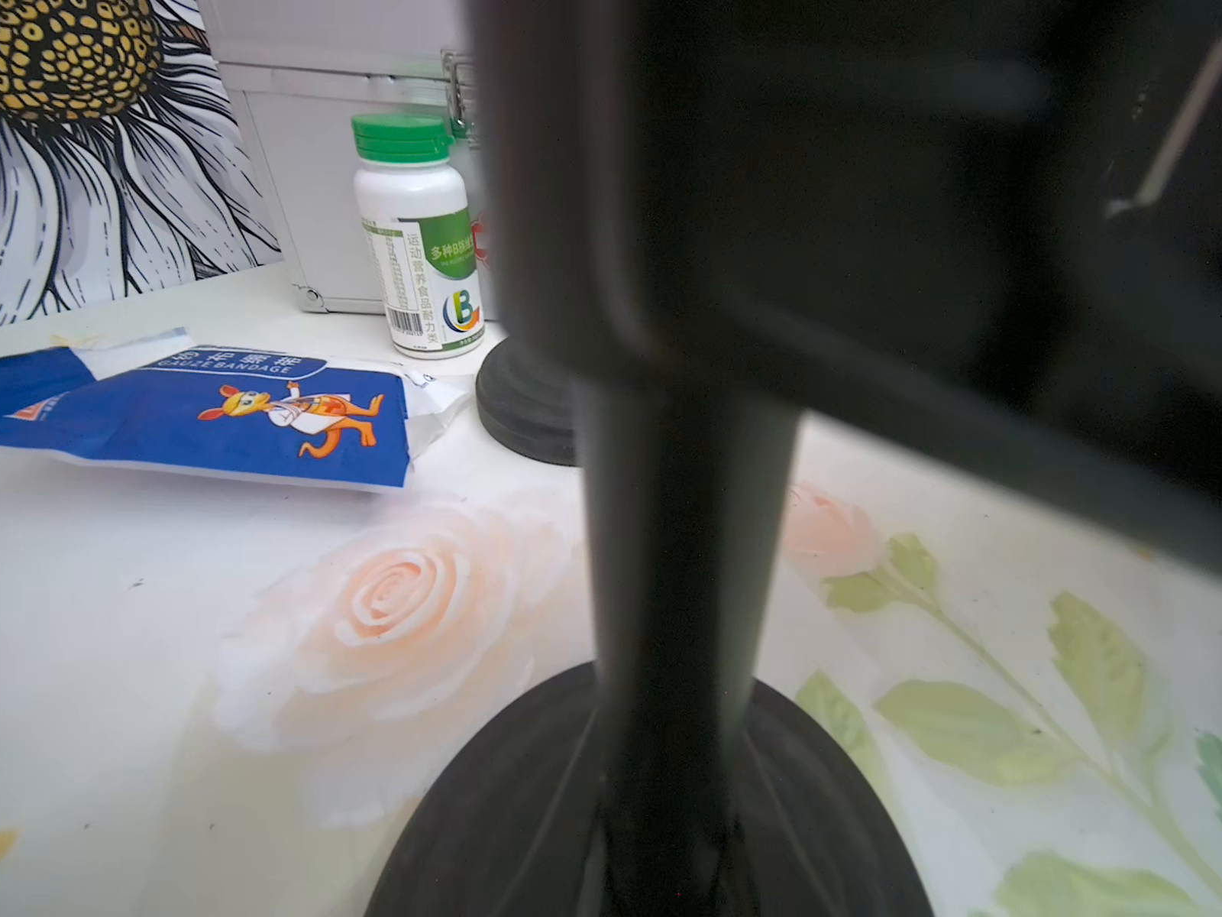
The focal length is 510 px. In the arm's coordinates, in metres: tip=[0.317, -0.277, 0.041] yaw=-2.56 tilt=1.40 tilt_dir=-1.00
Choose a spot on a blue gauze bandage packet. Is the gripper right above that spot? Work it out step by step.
Blue gauze bandage packet: pixel (158, 403)
Where the gripper would land: (654, 836)
Gap right in the picture ≈ -0.182 m
Gap up in the picture ≈ 0.108 m
Picture right, in the arm's axes = (cos(yaw), sin(yaw)) = (cos(-2.56), sin(-2.56)) = (-0.836, -0.549)
Picture up, in the arm's axes = (-sin(yaw), cos(yaw)) = (0.549, -0.836)
Move = gap right × picture right + gap up × picture up = -0.182 × (-0.836, -0.549) + 0.108 × (0.549, -0.836) = (0.211, 0.010) m
Target = tip + move = (0.317, -0.277) + (0.211, 0.010) = (0.528, -0.267) m
Distance to move = √(0.211² + 0.010²) = 0.211 m
Lined up (within 0.02 m)? 0.211 ≥ 0.02, so no
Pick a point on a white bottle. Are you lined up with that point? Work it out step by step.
White bottle: pixel (407, 186)
Where the gripper would land: (654, 836)
Gap right in the picture ≈ -0.128 m
Gap up in the picture ≈ 0.217 m
Picture right, in the arm's axes = (cos(yaw), sin(yaw)) = (cos(-2.56), sin(-2.56)) = (-0.836, -0.549)
Picture up, in the arm's axes = (-sin(yaw), cos(yaw)) = (0.549, -0.836)
Move = gap right × picture right + gap up × picture up = -0.128 × (-0.836, -0.549) + 0.217 × (0.549, -0.836) = (0.226, -0.111) m
Target = tip + move = (0.317, -0.277) + (0.226, -0.111) = (0.543, -0.388) m
Distance to move = √(0.226² + (-0.111)²) = 0.252 m
Lined up (within 0.02 m)? 0.252 ≥ 0.02, so no
